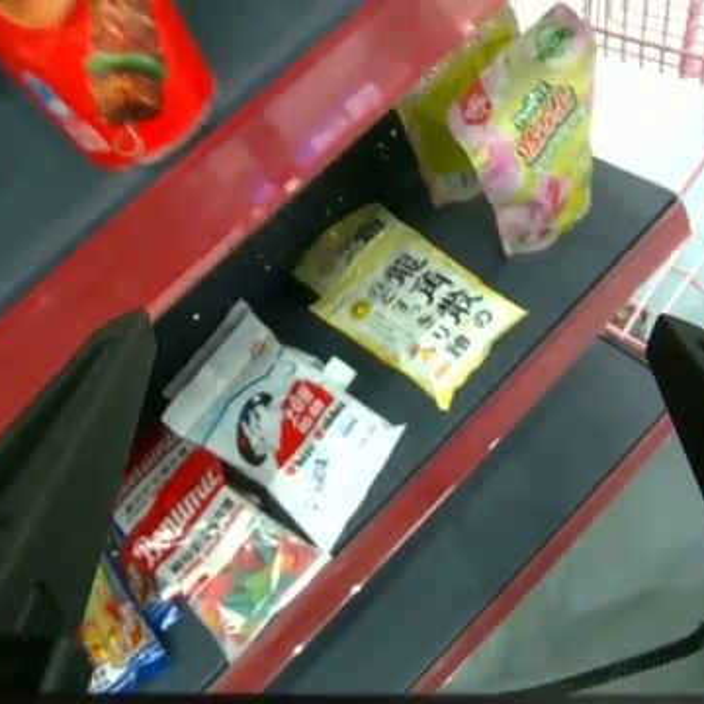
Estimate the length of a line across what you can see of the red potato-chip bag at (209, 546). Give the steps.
Actual size ≈ 16.1 cm
Endpoints: (158, 499), (280, 610)
Apparent size = √((280 - 158)² + (610 - 499)²) = 165 px
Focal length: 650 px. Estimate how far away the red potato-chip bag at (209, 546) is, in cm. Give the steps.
Distance = focal length · actual size / apparent size = 650 · 16.1 / 165 = 63.4 cm
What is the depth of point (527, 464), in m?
0.980
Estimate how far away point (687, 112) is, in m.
1.271
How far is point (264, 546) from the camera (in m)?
0.600
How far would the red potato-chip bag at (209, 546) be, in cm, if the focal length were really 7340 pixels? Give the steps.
Distance = focal length · actual size / apparent size = 7340 · 16.1 / 165 = 716.2 cm
